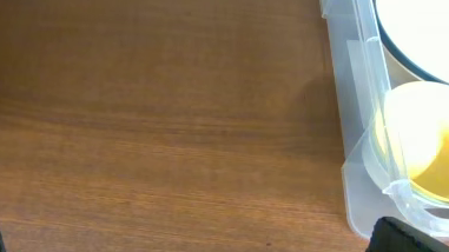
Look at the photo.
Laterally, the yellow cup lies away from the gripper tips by 10 inches right.
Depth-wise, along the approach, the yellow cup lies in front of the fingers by 10 inches.
